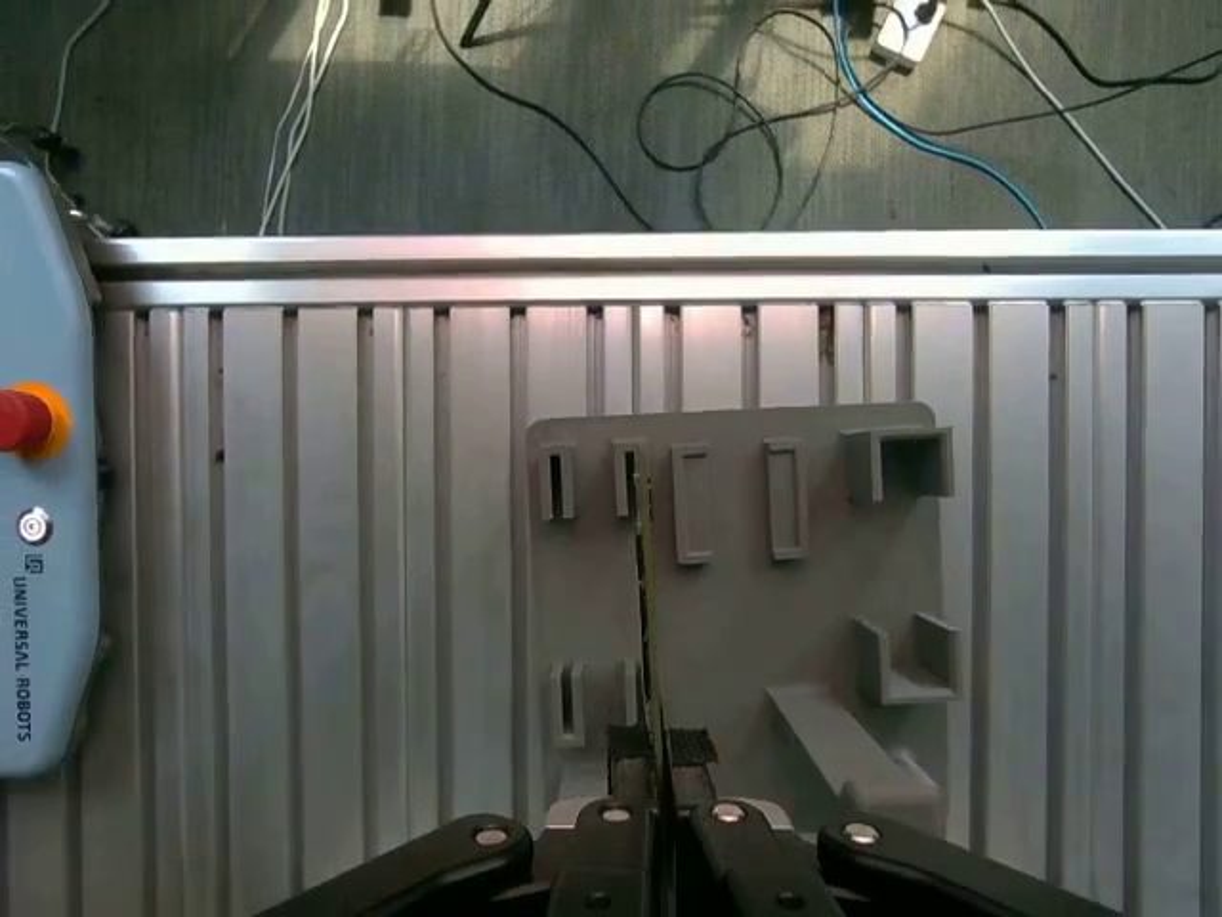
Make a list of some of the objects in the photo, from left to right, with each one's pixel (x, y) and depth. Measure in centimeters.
- white cable: [317, 67], 122.7 cm
- white power strip: [902, 37], 118.9 cm

